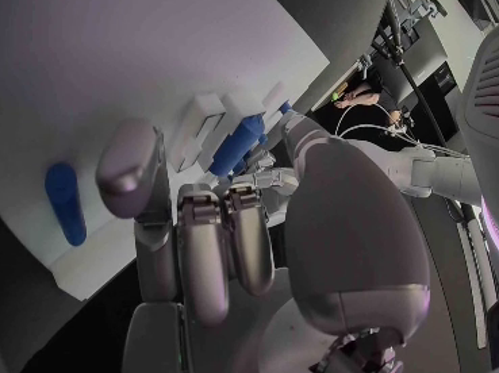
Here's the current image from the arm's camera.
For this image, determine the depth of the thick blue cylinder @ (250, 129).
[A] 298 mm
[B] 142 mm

B

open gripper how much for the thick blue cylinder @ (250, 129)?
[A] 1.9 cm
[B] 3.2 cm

A

